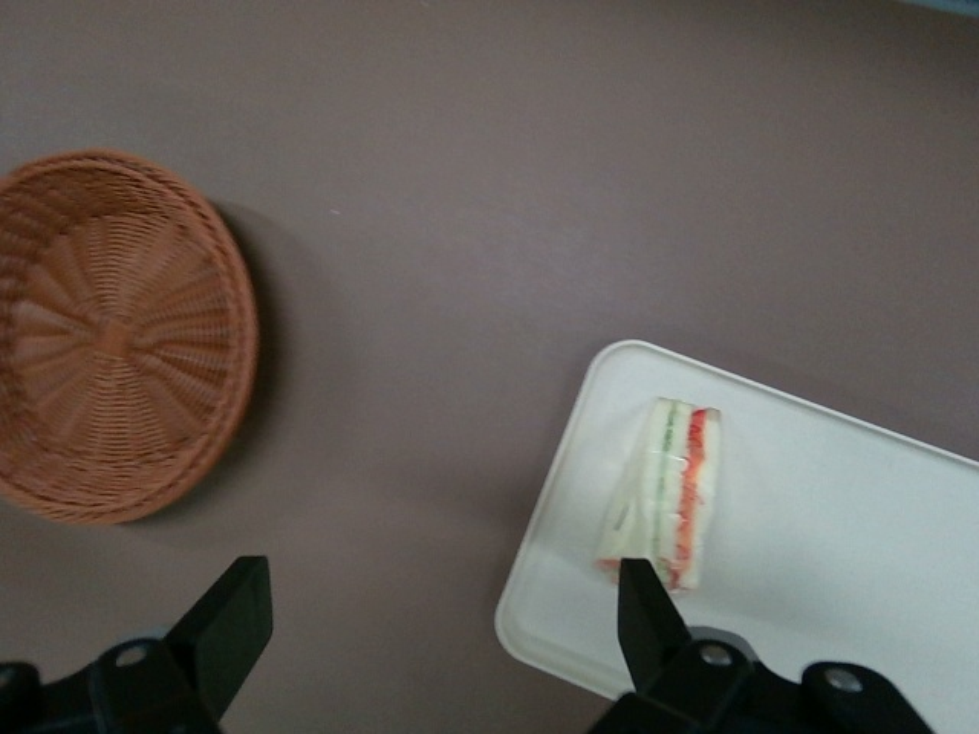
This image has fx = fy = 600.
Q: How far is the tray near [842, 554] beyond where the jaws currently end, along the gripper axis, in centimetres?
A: Approx. 25.4 cm.
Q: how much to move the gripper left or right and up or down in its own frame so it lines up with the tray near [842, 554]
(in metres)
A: Right 0.271 m, down 0.124 m.
